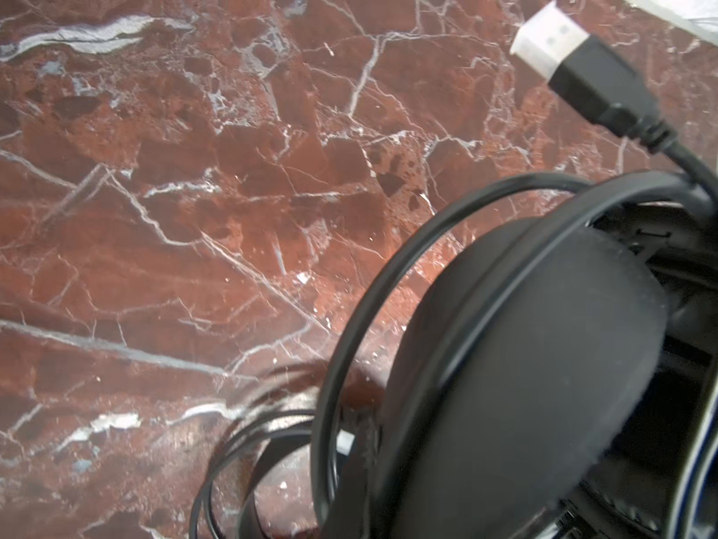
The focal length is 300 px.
Q: Could you estimate how far point column 123, row 149 is from the camera? Round it.
A: 25 cm
Q: I need to know if point column 190, row 243 is closer than 10 cm to the camera.
A: No
Q: Determine whether point column 251, row 444 is located at a distance greater than 70 cm from the camera.
A: No
Q: Point column 38, row 395: more than 50 cm from the lens or not?
A: No
Q: Distance from camera to point column 540, row 112: does it exceed 60 cm?
A: No
